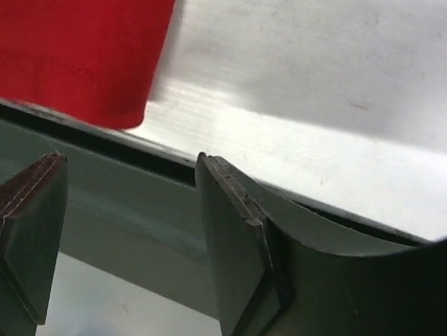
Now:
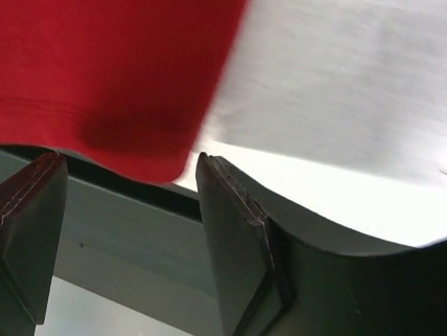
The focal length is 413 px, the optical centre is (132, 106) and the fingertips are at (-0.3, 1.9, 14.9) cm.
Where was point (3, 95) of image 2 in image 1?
out of view
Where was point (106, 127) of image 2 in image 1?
[76, 77]
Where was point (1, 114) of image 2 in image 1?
out of view
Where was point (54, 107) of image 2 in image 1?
[30, 58]
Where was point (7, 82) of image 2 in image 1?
out of view
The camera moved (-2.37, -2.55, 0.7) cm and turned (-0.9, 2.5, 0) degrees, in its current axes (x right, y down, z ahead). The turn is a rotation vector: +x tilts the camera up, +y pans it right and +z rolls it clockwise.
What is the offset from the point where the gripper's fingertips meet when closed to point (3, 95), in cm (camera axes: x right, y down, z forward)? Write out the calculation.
Match in image 1: out of view, so can't triangulate
Depth ≈ 14.9 cm
Right of the camera = (x - centre x) × depth / focal length = (3 - 132) × 14.9 / 413 = -4.7 cm
Down from the camera = (y - centre y) × depth / focal length = (95 - 106) × 14.9 / 413 = -0.4 cm
From the fingertips = (right, down, depth) - fingertips = (-4.7, -0.4, 14.9) - (-0.3, 1.9, 14.9) = (-4.4, -2.3, 0.0) cm
Between the fingers? no
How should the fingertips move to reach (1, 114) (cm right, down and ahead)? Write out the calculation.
Match in image 1: out of view, so can't triangulate
Depth ≈ 15.3 cm
Right of the camera = (x - centre x) × depth / focal length = (1 - 132) × 15.3 / 413 = -4.9 cm
Down from the camera = (y - centre y) × depth / focal length = (114 - 106) × 15.3 / 413 = 0.3 cm
From the fingertips = (right, down, depth) - fingertips = (-4.9, 0.3, 15.3) - (-0.3, 1.9, 14.9) = (-4.6, -1.6, 0.4) cm
Between the fingers? maybe
